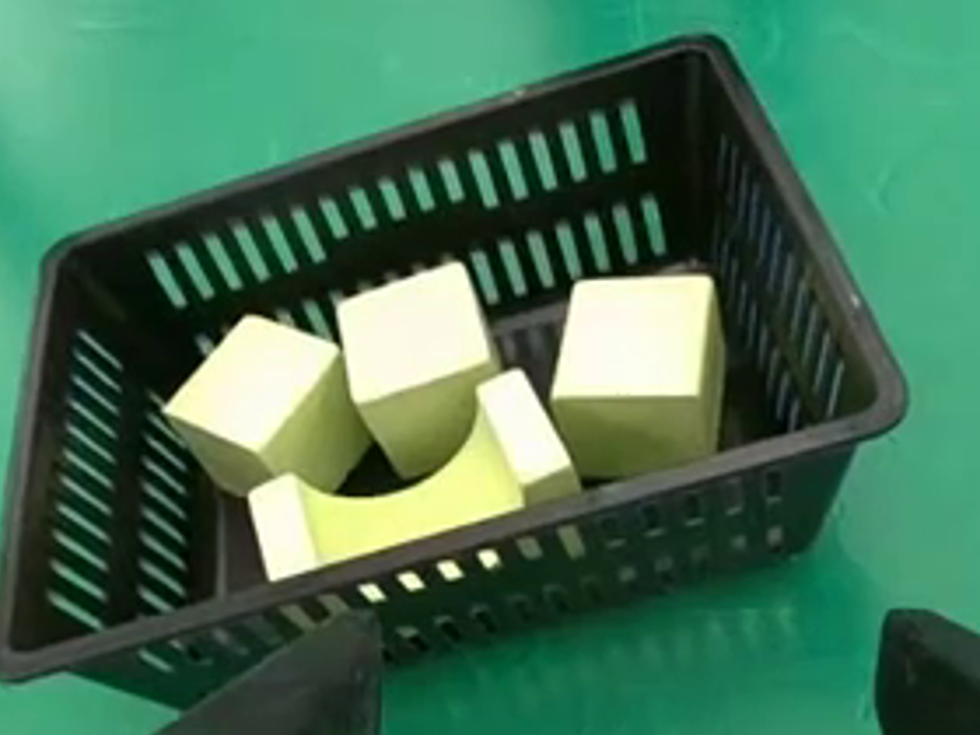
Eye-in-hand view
Q: With x set to the pale yellow cube at [260, 414]'s center column, would img[:, x:] contain the pale yellow bar block at [411, 327]'s center?
A: yes
Q: If the pale yellow cube at [260, 414] were pushed straight away from the pale yellow bar block at [411, 327], which way would it move from the camera's view, left or right?
A: left
